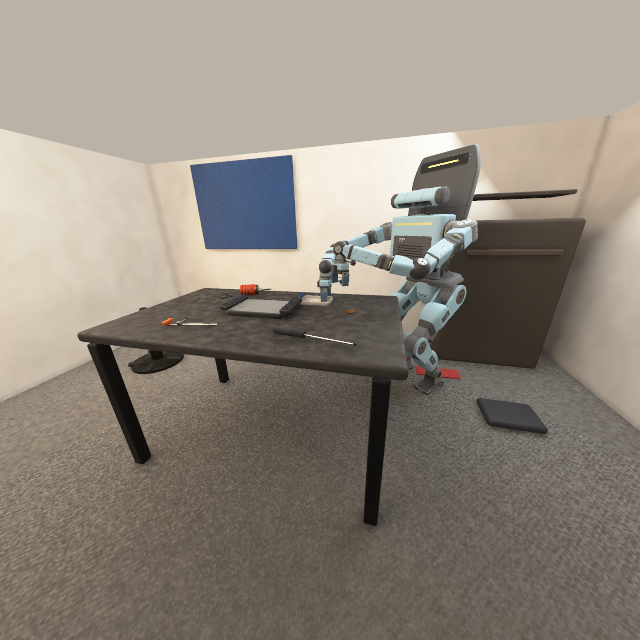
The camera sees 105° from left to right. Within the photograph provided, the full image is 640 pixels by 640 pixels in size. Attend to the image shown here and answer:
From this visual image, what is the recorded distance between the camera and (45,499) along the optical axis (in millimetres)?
1171

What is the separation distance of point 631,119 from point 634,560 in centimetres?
254.0

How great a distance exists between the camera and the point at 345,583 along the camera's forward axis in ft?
2.859

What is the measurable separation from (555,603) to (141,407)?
7.548 feet

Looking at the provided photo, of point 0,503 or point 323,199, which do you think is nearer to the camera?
point 0,503

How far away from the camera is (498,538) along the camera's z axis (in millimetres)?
984

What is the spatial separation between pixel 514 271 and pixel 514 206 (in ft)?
2.363

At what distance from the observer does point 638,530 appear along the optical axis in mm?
998

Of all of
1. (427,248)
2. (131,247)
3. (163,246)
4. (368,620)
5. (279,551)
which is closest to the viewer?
(368,620)

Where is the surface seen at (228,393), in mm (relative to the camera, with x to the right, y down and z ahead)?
(-707, 568, 1885)

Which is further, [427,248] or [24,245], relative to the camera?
[24,245]

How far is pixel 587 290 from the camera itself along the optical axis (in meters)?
1.900

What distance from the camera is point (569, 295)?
207.9 centimetres

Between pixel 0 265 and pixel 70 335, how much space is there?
2.310 ft

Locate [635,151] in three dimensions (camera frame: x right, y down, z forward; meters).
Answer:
(2.071, -1.106, 1.602)

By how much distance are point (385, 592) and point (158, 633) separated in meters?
0.745

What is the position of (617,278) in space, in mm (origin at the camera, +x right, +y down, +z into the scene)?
(2029, -283, 1664)

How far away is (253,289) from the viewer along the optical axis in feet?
5.069

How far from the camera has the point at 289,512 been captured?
1.092 meters

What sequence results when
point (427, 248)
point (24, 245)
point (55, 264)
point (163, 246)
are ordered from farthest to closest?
point (163, 246)
point (55, 264)
point (24, 245)
point (427, 248)

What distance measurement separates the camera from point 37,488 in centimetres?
122.2

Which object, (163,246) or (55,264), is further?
(163,246)

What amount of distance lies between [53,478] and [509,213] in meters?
3.653
